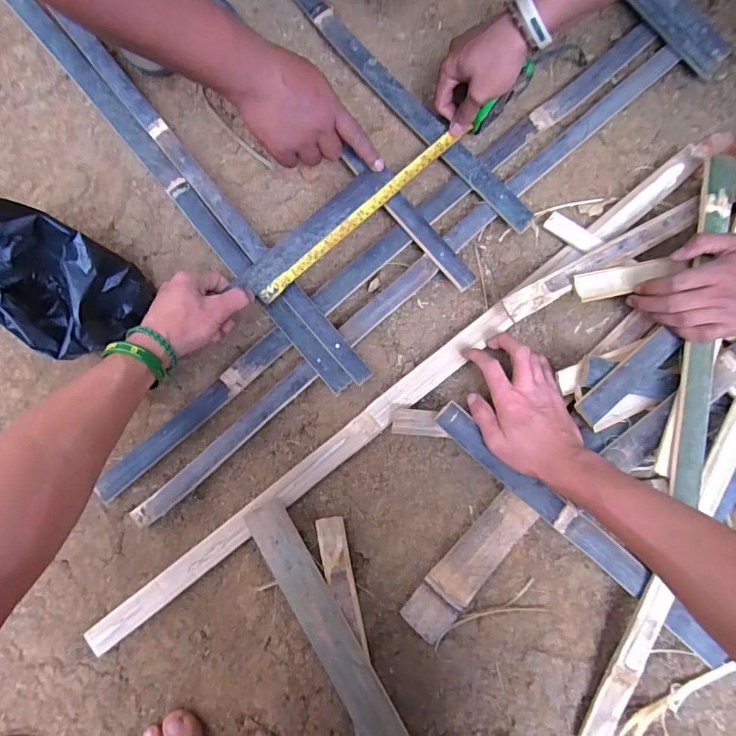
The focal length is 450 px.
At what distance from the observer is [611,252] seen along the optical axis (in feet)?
1.677

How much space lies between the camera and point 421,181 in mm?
556

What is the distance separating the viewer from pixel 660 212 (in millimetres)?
536

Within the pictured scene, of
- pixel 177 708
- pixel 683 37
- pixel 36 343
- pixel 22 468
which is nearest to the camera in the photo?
pixel 22 468

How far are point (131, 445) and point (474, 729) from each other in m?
0.492

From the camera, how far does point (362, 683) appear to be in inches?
18.13

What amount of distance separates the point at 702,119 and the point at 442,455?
0.540 m

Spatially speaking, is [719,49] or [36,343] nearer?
[36,343]

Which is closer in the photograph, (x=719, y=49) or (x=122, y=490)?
(x=122, y=490)

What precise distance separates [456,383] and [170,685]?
0.467 meters

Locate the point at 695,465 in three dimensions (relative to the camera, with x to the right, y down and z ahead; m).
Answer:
(0.323, 0.096, 0.442)

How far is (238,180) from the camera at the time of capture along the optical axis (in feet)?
1.846

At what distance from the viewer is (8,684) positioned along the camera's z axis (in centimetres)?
50.7

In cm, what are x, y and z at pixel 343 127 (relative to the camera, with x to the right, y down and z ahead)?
(-2.5, -25.4, 47.5)

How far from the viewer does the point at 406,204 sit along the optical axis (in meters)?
0.527

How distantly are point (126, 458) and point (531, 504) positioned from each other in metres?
0.453

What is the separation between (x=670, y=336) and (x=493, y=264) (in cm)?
20.6

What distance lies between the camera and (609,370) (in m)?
0.475

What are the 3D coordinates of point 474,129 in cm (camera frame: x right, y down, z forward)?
(12.7, -28.4, 53.6)

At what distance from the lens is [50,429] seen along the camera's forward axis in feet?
0.971

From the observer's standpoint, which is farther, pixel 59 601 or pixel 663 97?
pixel 663 97

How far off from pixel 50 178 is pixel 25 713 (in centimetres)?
62.2

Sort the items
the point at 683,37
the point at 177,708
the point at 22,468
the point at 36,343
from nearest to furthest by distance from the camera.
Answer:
the point at 22,468
the point at 36,343
the point at 177,708
the point at 683,37
